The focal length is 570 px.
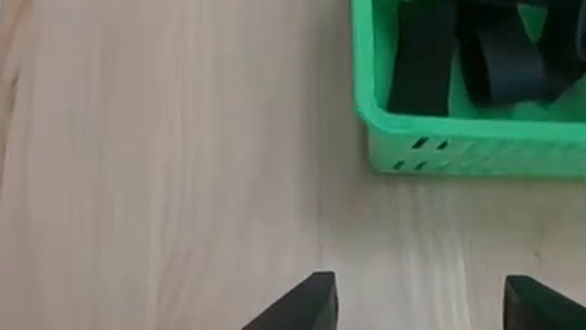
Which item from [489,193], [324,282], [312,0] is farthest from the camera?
[312,0]

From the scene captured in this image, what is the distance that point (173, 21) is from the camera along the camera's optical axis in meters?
0.20

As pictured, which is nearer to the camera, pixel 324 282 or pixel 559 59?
pixel 324 282

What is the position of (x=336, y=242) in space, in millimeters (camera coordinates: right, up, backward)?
(14, -24, -174)

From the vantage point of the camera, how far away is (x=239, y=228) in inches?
6.84

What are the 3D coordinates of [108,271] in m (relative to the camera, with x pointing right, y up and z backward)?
(-0.052, -0.031, -0.167)

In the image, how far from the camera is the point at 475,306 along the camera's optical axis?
0.17 meters

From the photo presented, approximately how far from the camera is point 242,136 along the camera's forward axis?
185 mm

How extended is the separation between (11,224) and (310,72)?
102 mm

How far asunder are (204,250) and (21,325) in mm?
51

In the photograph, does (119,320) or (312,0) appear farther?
(312,0)

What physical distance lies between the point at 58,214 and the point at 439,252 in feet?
0.38

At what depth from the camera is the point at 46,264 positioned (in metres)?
0.17

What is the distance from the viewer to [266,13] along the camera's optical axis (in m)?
0.20

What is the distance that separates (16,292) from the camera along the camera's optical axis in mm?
163

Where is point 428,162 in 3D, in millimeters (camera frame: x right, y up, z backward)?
(40, 1, -161)

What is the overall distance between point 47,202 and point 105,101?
0.04 meters

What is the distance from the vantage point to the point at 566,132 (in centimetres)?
12.9

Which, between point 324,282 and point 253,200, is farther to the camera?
point 253,200

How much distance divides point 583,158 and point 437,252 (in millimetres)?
52

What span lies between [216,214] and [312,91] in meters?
0.05

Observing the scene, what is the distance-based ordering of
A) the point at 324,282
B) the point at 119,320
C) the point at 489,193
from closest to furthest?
the point at 324,282, the point at 119,320, the point at 489,193

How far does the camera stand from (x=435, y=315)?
16.6 centimetres
